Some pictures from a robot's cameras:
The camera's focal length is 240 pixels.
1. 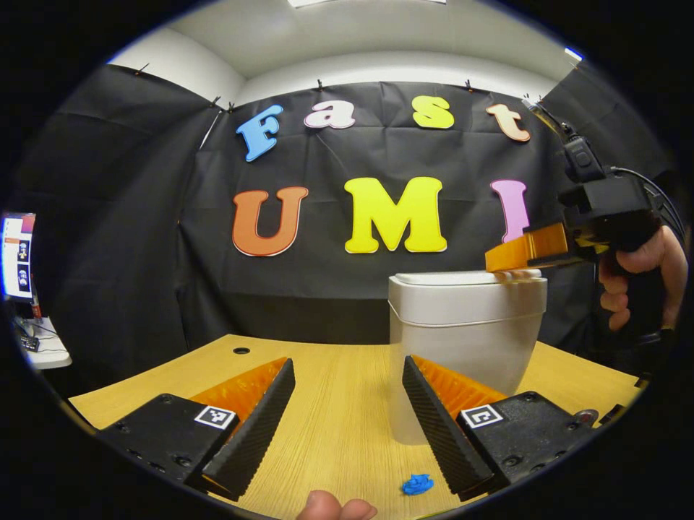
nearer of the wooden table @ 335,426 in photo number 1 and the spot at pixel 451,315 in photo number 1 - The spot at pixel 451,315 in photo number 1.
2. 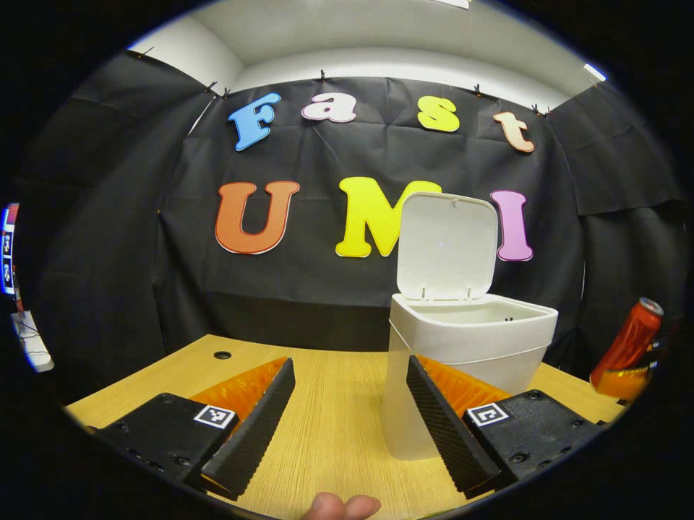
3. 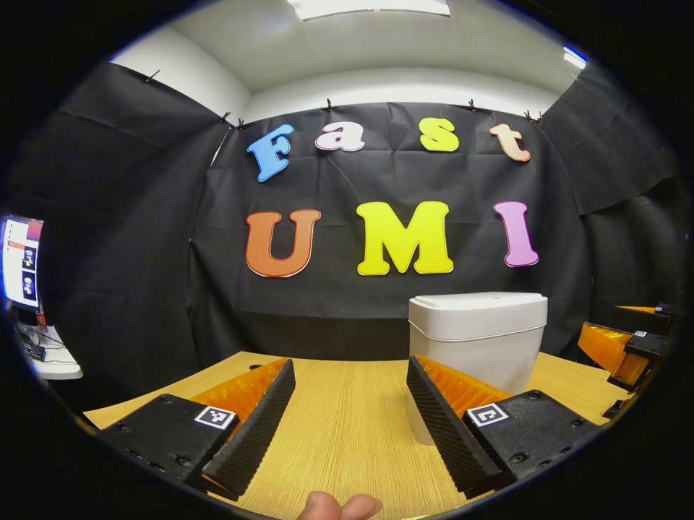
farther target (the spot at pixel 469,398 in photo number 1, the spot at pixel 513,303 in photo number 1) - The spot at pixel 513,303 in photo number 1.
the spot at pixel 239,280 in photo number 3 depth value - 82.6 cm.
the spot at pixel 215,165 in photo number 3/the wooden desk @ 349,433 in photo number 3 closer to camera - The wooden desk @ 349,433 in photo number 3.
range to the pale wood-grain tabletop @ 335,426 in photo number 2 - 30.2 cm.
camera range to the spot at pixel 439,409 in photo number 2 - 7.9 cm.
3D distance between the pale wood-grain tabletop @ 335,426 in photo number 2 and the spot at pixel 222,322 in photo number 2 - 59.3 cm.
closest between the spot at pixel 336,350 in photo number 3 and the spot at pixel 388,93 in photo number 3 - The spot at pixel 336,350 in photo number 3.
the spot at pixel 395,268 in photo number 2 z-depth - 74.7 cm.
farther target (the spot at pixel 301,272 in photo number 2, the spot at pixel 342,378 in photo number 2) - The spot at pixel 301,272 in photo number 2.
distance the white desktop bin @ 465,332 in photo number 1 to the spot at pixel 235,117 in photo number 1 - 130.8 cm.
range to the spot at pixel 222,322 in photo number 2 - 71.0 cm.
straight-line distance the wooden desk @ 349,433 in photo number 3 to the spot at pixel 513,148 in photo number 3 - 134.3 cm.
